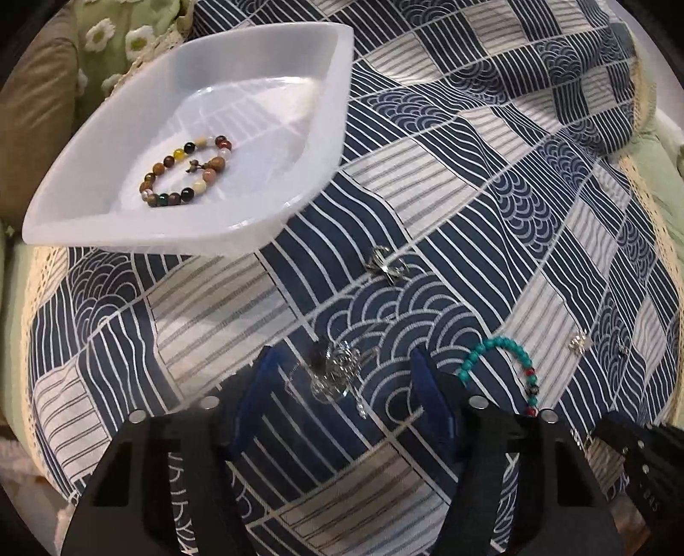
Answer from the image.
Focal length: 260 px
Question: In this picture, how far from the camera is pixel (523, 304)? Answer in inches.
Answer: 5.4 inches

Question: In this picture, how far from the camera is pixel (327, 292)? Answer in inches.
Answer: 5.3 inches

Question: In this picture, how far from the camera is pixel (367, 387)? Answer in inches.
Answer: 4.7 inches

